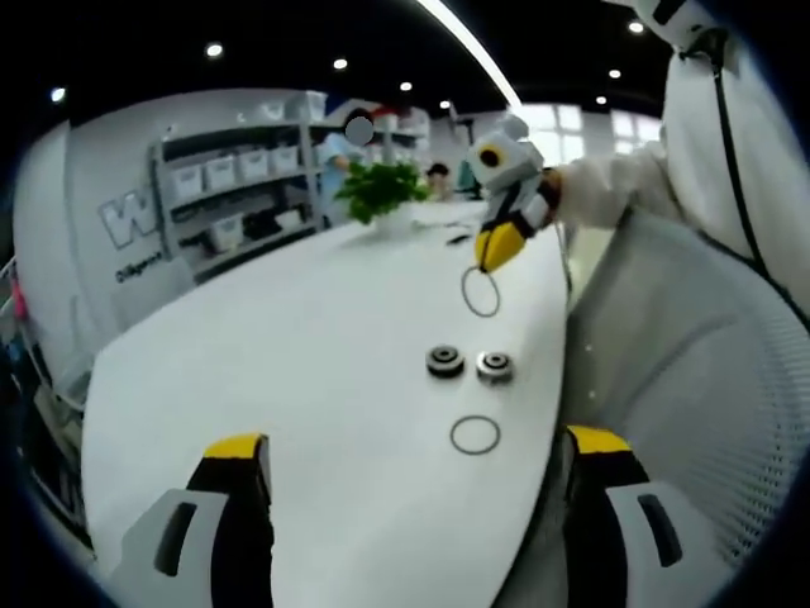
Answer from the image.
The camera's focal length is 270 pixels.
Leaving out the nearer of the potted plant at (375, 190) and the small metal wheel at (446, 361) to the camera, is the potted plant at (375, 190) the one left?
Yes.
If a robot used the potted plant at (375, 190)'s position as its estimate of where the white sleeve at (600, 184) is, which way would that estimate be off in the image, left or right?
Left.
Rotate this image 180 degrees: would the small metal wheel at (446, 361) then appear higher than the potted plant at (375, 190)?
Yes.
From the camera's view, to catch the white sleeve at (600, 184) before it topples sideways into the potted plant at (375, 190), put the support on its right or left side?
Left.
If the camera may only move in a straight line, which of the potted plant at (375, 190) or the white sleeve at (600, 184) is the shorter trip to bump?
The white sleeve.
